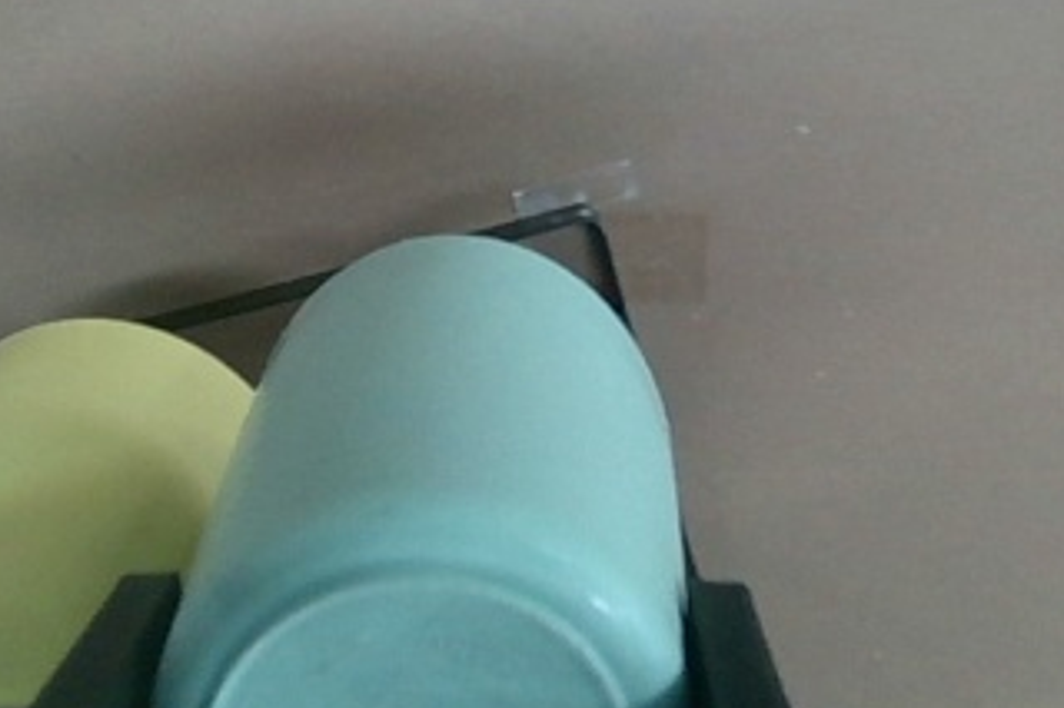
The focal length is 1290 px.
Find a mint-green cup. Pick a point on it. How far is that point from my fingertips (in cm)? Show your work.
Where the fingertips would meet: at (442, 643), depth: about 16.4 cm
Mint-green cup: at (440, 520), depth: about 13.6 cm
Forward = object depth - fingertip depth = 13.6 - 16.4 = -2.8 cm
Right of the fingertips: about 0.2 cm
Down from the fingertips: about -2.3 cm
Distance = sqrt(forward^2 + right^2 + down^2) = sqrt((-2.8)^2 + 0.2^2 + (-2.3)^2) = 3.6 cm
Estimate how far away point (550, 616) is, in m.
0.133
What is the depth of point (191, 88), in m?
0.308
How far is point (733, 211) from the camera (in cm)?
32.2
